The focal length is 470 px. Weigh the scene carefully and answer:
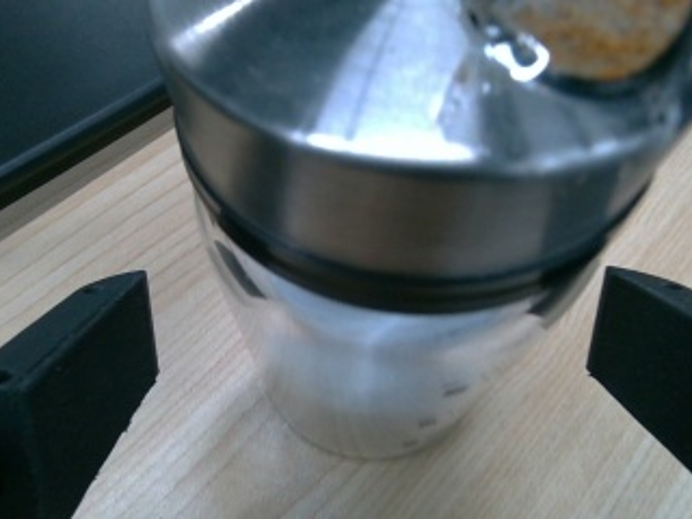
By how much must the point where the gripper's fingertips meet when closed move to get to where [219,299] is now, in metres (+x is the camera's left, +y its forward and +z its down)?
(0.037, 0.006, 0.003)

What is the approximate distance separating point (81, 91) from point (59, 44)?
3.5 cm

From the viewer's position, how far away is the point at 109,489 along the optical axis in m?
0.096

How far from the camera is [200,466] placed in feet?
0.327

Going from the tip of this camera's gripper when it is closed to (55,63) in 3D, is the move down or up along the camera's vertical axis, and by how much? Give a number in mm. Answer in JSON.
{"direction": "up", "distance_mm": 79}

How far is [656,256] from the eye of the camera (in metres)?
0.133

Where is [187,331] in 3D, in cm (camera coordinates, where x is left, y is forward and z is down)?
(4.0, 11.5, 1.8)

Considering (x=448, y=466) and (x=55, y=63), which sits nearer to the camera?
(x=448, y=466)

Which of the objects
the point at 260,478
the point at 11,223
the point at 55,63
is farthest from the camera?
the point at 55,63

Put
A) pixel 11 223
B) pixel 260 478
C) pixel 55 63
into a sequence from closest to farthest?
pixel 260 478 → pixel 11 223 → pixel 55 63

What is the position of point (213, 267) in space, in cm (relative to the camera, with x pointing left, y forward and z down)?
(3.5, 12.3, 0.2)

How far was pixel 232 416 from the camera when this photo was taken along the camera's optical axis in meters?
0.105

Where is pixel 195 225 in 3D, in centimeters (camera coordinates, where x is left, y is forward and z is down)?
(4.3, 13.1, -0.9)

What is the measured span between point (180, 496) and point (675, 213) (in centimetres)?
15.2

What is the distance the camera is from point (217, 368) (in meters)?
0.111

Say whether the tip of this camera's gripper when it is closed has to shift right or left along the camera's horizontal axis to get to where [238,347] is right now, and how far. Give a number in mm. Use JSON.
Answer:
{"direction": "left", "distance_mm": 30}

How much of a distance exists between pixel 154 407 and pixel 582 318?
0.351 ft

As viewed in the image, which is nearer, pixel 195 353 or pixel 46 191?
pixel 195 353

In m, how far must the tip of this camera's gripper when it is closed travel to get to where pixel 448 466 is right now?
0.043

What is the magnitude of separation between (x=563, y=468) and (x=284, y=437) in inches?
2.42

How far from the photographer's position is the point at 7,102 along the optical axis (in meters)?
0.153

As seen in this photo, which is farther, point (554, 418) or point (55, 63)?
point (55, 63)

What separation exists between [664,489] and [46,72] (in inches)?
8.63

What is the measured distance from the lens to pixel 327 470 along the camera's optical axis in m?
0.101

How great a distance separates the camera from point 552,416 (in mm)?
110

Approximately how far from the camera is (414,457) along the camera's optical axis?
0.103 metres

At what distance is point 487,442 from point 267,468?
4.9 cm
